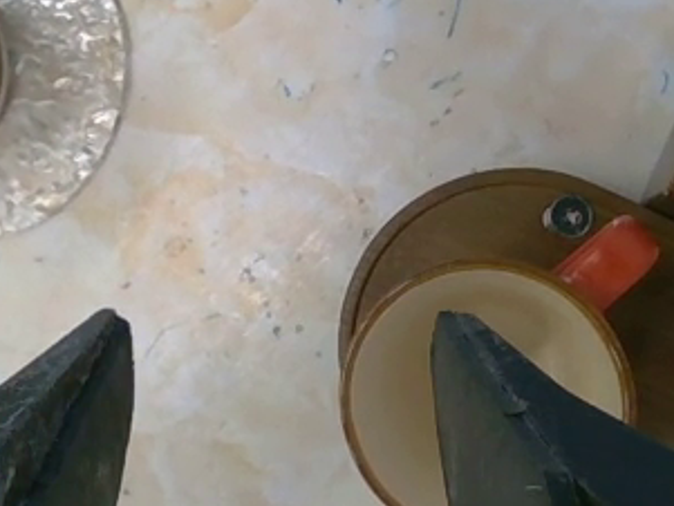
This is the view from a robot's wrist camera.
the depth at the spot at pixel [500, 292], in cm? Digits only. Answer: 21.8
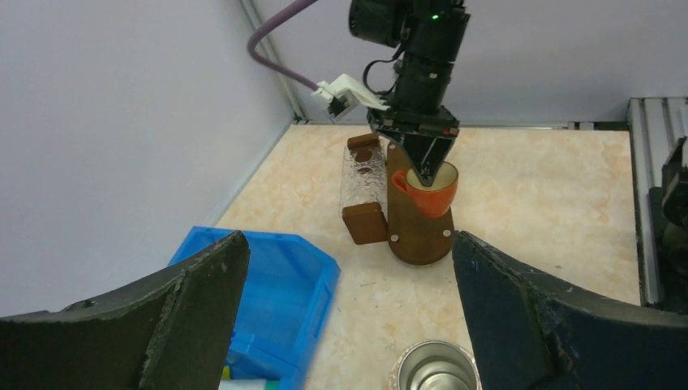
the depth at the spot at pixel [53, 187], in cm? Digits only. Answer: 51.5
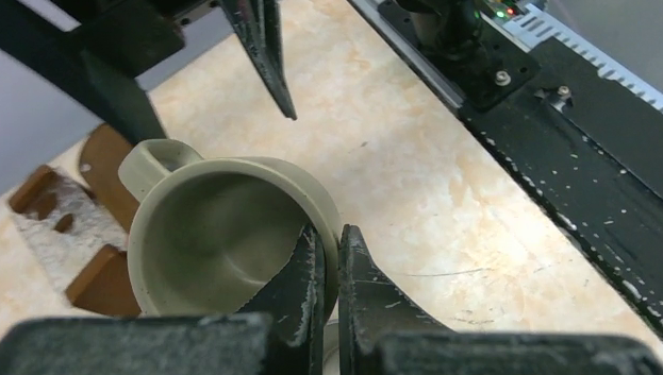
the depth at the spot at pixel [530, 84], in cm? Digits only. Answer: 41.2
